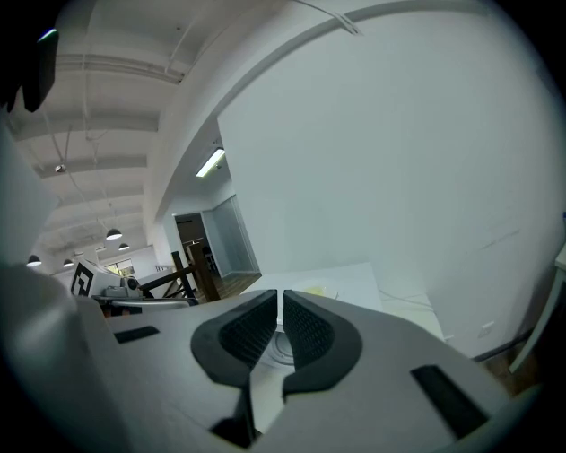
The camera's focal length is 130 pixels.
How far does the camera sit from point (389, 191)?
About 0.41 metres.
Range to point (214, 196)?
About 3.99 metres.
In the actual world, point (224, 209) is how far from point (214, 196)?
About 0.57 metres.
depth from camera for point (247, 152)
About 0.71 metres.
Estimate depth: point (224, 209).
About 4.00 metres.
Distance of point (178, 129) from the lens?
About 1.09 metres.
Estimate the distance between the camera and point (214, 187).
About 3.90 metres.
Point (201, 217): more than 9.3 metres from the lens or not? (yes/no)
No.
